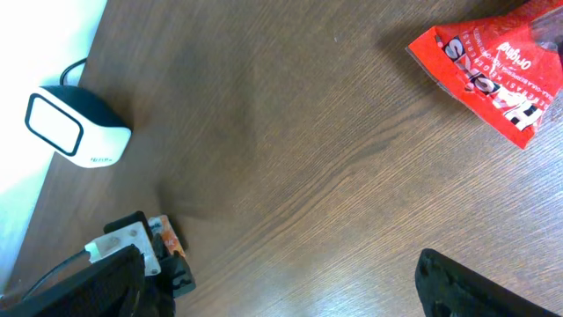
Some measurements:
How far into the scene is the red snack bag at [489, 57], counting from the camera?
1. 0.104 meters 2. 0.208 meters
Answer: 2
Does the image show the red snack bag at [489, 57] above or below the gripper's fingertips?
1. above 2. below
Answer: 1
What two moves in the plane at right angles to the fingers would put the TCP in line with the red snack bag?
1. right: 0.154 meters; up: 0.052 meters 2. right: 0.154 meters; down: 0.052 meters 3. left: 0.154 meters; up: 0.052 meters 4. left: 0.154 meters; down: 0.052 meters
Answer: 1
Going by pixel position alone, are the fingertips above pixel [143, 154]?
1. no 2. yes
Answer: 1
